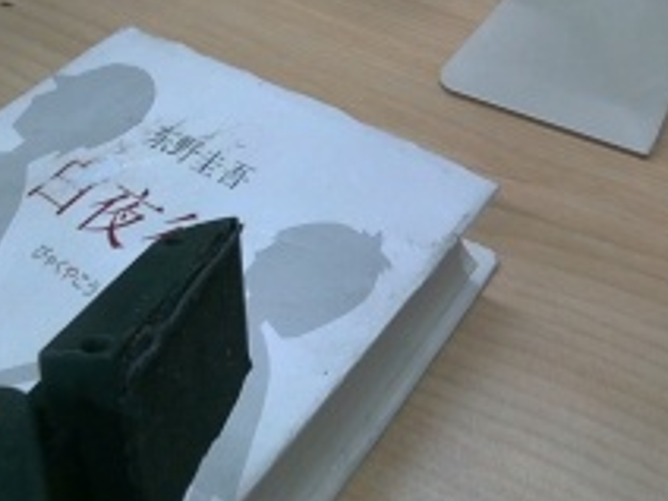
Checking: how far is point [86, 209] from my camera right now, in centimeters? 18.4 cm
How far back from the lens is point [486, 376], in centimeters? 18.2 cm
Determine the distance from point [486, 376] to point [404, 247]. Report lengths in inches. 1.9 in
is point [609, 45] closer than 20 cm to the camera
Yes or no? no
